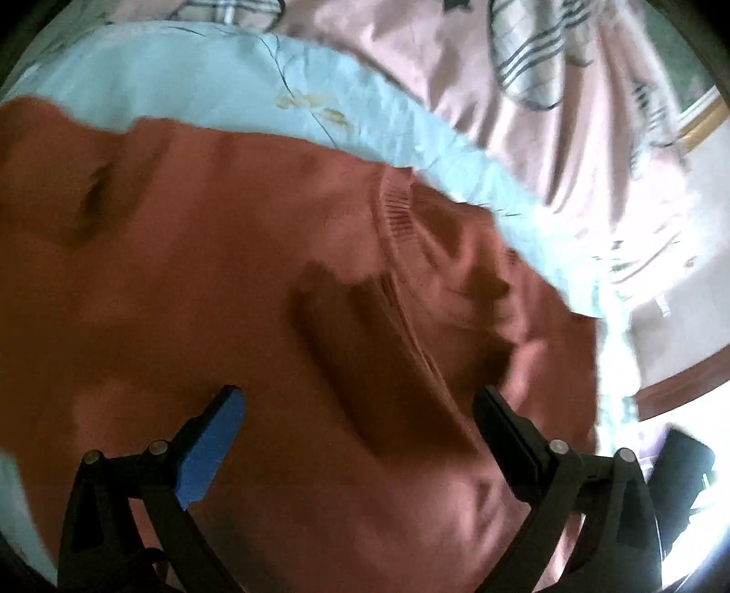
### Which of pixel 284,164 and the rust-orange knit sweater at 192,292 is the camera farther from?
The farther one is pixel 284,164.

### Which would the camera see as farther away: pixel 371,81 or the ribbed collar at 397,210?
I'd go with pixel 371,81.

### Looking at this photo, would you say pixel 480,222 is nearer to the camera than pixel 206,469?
no

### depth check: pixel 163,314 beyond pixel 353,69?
no

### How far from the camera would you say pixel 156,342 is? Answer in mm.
Pixel 156,342 sits about 96mm away.

